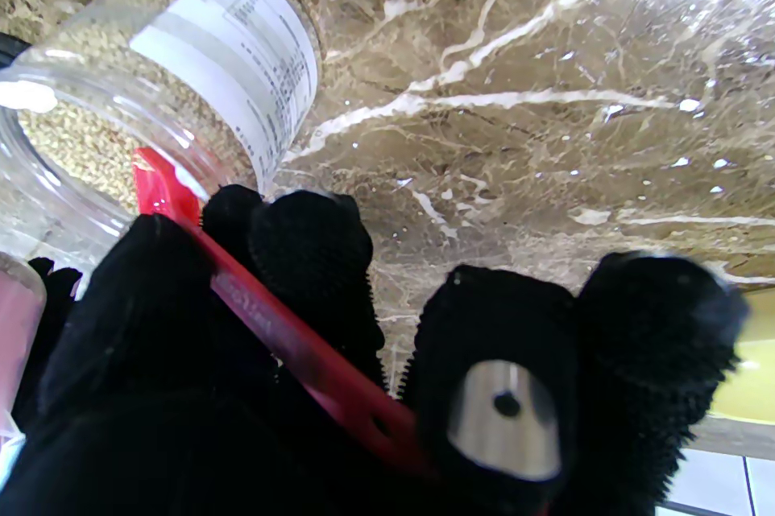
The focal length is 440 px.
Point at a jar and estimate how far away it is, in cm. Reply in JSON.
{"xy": [176, 72], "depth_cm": 12.2}
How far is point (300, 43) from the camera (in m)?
0.16
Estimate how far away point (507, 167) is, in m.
0.20
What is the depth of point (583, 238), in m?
0.22
